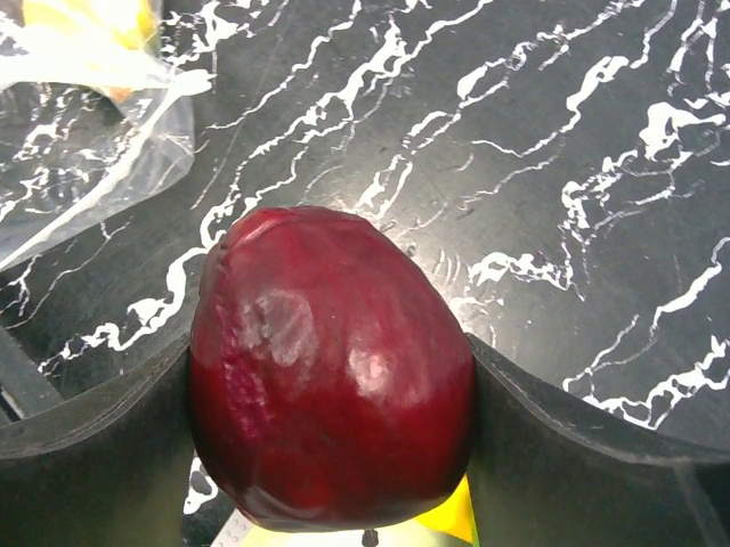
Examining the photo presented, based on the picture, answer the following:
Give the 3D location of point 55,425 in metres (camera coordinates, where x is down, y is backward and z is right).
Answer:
(0.025, -0.076, -0.050)

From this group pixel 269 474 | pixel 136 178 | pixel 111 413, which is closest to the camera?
pixel 111 413

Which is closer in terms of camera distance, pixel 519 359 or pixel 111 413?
pixel 111 413

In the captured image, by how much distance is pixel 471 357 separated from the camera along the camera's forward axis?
12.6 centimetres

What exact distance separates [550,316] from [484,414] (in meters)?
0.226

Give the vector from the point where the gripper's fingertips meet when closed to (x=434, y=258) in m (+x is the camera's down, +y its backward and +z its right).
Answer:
(-0.031, -0.176, 0.054)

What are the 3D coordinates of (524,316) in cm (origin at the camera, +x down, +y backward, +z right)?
(2.8, -32.4, 10.2)

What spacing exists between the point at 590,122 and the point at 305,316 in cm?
30.1

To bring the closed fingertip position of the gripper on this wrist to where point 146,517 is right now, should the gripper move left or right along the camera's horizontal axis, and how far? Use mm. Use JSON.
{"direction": "left", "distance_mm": 33}

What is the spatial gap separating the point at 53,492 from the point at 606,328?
328 mm

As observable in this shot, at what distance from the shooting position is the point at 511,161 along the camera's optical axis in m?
0.332

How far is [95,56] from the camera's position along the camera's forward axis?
23.8cm

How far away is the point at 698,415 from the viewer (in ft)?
1.057

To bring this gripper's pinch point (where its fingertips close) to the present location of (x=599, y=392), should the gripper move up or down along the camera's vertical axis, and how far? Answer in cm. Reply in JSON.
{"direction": "down", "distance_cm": 5.6}

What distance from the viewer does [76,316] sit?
313 mm

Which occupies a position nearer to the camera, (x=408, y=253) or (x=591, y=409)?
(x=591, y=409)

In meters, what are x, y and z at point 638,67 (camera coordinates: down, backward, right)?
(-0.138, -0.341, 0.183)

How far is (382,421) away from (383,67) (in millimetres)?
286

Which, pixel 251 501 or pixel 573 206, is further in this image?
pixel 573 206

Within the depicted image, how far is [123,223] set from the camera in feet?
1.046

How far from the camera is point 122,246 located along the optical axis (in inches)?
12.50

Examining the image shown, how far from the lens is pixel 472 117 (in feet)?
1.094

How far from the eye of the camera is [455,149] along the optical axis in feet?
1.087

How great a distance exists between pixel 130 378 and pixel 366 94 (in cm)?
27.6

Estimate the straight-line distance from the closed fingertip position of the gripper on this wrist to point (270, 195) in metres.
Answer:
0.197

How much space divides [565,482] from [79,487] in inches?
2.86

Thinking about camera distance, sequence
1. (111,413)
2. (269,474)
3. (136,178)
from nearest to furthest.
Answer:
(111,413) → (269,474) → (136,178)
